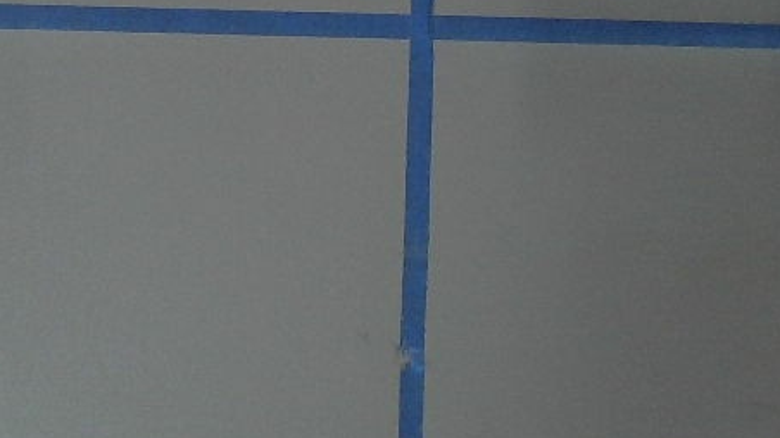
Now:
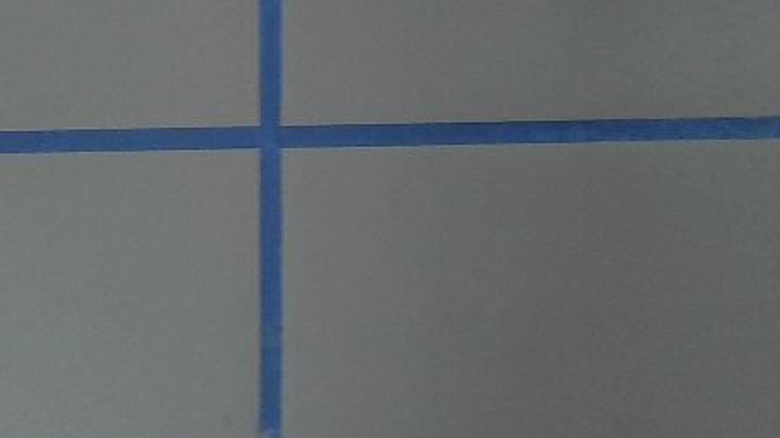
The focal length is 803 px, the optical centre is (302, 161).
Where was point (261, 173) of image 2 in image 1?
[411, 65]
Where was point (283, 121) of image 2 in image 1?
[436, 11]
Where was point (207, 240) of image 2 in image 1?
[349, 136]
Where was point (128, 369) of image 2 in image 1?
[255, 275]
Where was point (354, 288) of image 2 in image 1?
[506, 196]
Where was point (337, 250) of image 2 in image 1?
[489, 154]
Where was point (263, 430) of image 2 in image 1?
[404, 350]
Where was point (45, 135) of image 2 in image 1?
[178, 13]
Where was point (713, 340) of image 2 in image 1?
out of view
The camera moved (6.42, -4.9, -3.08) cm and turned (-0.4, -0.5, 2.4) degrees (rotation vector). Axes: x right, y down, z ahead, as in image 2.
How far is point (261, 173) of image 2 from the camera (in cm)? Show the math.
Match in image 1: (411, 65)
Lens distortion: small
Corrected for the turn = (411, 65) rotated by (0.4, 0.5, -2.4) degrees = (414, 55)
Shift in x = 414 − 261 = 153 px
Pixels from centre = 414 − 302 = 112 px
Depth = (focal length × move right − pixels from centre × move ahead) ÷ shift = (803 × 6.42 − 112 × (-3.08)) ÷ 153 = (5155.26 − (-344.96)) ÷ 153 = 5500.22 ÷ 153 = 35.9 cm
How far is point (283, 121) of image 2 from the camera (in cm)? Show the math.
Match in image 1: (436, 11)
Lens distortion: small
Corrected for the turn = (436, 11) rotated by (0.4, 0.5, -2.4) degrees = (437, -1)
Shift in x = 437 − 283 = 154 px
Pixels from centre = 437 − 302 = 135 px
Depth = (focal length × move right − pixels from centre × move ahead) ÷ shift = (803 × 6.42 − 135 × (-3.08)) ÷ 154 = (5155.26 − (-415.8)) ÷ 154 = 5571.06 ÷ 154 = 36.2 cm
